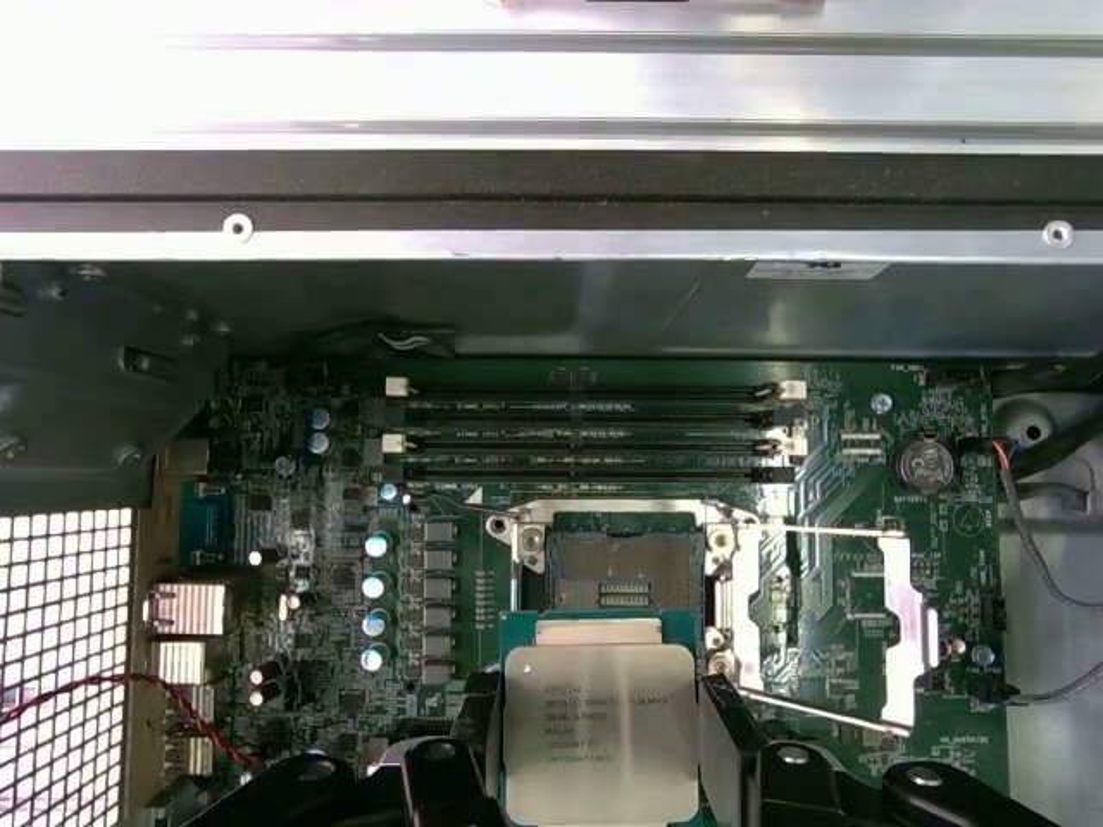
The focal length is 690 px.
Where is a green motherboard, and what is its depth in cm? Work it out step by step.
Pixel: (357, 472)
Edges: (182, 561), (999, 578)
Span in pixels = √((999 − 182)² + (578 − 561)²) = 817 px
Actual span ≈ 30.5 cm
Depth = focal length × actual span ÷ span in pixels = 690 × 30.5 ÷ 817 = 25.8 cm
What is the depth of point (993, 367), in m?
0.262
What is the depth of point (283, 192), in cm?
11.3
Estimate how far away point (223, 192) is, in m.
0.113
